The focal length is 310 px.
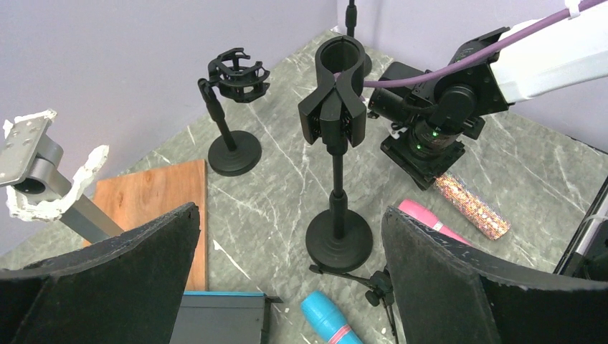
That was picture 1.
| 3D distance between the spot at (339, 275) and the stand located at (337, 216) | 3.8 inches |
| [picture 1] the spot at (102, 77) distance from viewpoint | 20.8 inches |
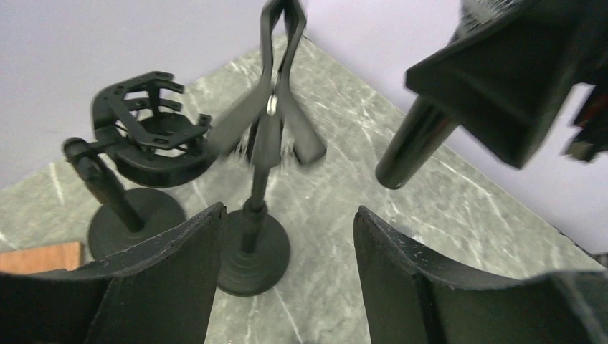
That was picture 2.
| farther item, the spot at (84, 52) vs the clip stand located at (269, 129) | the spot at (84, 52) |
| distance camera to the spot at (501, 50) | 5.0 inches |
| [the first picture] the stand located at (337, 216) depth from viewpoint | 17.1 inches |
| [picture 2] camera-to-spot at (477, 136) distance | 5.9 inches |
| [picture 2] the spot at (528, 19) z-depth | 4.5 inches |
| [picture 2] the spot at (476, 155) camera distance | 22.5 inches |
